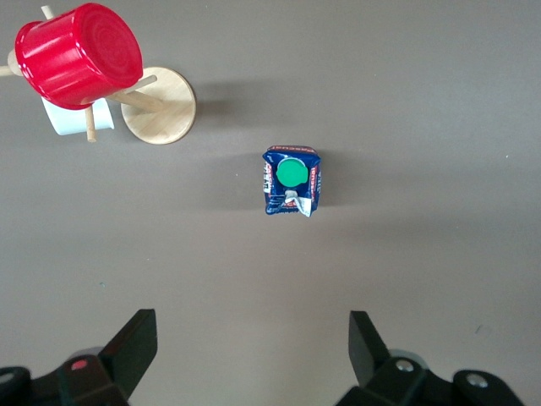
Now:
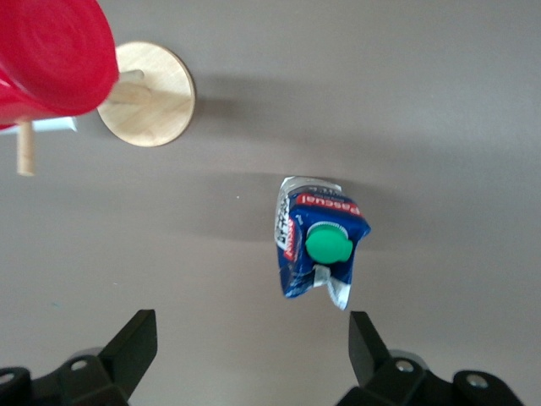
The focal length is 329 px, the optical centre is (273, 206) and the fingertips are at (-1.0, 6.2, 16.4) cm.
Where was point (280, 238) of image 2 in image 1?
[265, 186]
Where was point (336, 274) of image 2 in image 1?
[301, 193]
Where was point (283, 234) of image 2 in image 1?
[266, 182]
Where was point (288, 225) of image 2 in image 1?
[268, 172]
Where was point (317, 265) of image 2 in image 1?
[287, 190]
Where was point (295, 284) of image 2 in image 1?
[272, 203]
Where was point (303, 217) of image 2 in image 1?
[272, 157]
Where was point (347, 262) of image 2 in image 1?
[306, 183]
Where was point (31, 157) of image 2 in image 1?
[93, 130]
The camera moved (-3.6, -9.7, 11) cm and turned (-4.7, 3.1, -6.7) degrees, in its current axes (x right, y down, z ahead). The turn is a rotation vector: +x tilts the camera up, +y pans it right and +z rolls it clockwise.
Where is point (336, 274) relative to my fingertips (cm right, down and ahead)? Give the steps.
Same point in image 1: (301, 193)
Lens distortion: small
Corrected for the turn = (301, 193) rotated by (4.7, -3.1, 6.7) degrees = (286, 168)
Shift in y = 168 - 274 = -106 px
Pixels from centre = 168 - 206 = -38 px
Depth = (focal length * move down - pixels from centre * move ahead) / shift = (329 * (-9.7) - (-38) * 11) / (-106) = (-3191.3 - (-418)) / (-106) = -2773.3 / (-106) = 26.2 cm
Right of the camera = (x - centre x) * depth / focal length = (336 - 273) * 26.2 / 329 = 5.0 cm
Down from the camera = (y - centre y) * depth / focal length = (274 - 206) * 26.2 / 329 = 5.4 cm
Offset = (right, down, depth) - fingertips = (5.0, 5.4, 26.2) - (-1.0, 6.2, 16.4) = (6.0, -0.8, 9.8) cm
Would closing now pinch that exact spot? no
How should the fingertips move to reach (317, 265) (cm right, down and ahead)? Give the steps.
Same point in image 1: (287, 190)
Lens distortion: small
Corrected for the turn = (287, 190) rotated by (4.7, -3.1, 6.7) degrees = (273, 164)
Shift in y = 164 - 265 = -101 px
Pixels from centre = 164 - 206 = -42 px
Depth = (focal length * move down - pixels from centre * move ahead) / shift = (329 * (-9.7) - (-42) * 11) / (-101) = (-3191.3 - (-462)) / (-101) = -2729.3 / (-101) = 27.0 cm
Right of the camera = (x - centre x) * depth / focal length = (317 - 273) * 27.0 / 329 = 3.6 cm
Down from the camera = (y - centre y) * depth / focal length = (265 - 206) * 27.0 / 329 = 4.8 cm
Offset = (right, down, depth) - fingertips = (3.6, 4.8, 27.0) - (-1.0, 6.2, 16.4) = (4.6, -1.4, 10.6) cm
Would closing now pinch that exact spot? no
